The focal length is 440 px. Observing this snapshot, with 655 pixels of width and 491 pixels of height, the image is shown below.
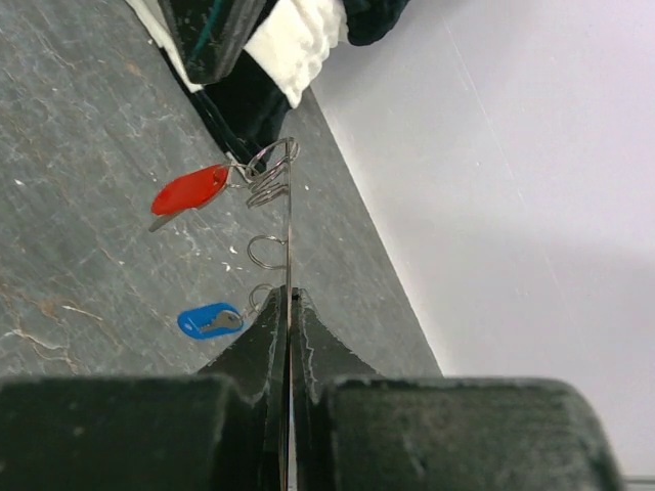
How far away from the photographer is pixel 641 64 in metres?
0.605

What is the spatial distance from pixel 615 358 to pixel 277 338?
0.787 metres

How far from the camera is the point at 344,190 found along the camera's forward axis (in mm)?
758

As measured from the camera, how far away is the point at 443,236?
78.8 cm

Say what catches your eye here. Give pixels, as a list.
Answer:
- red key (191, 190)
- blue key (205, 320)

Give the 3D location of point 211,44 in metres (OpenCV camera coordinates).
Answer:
(-0.040, -0.069, 0.148)

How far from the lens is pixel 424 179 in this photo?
775 mm

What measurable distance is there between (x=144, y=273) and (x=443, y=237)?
1.755ft

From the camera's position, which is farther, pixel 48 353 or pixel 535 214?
pixel 535 214

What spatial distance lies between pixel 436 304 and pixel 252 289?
430 millimetres

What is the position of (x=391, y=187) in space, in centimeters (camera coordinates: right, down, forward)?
(11.3, -10.4, 80.5)

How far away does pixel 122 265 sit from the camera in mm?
392

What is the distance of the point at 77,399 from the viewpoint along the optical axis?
3.1 centimetres

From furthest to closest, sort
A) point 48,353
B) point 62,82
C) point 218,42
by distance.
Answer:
point 62,82 > point 48,353 > point 218,42

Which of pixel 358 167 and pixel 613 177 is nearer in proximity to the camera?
pixel 613 177

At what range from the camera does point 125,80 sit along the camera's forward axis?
1.512ft

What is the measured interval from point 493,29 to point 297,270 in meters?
0.457

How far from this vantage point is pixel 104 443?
0.030 m
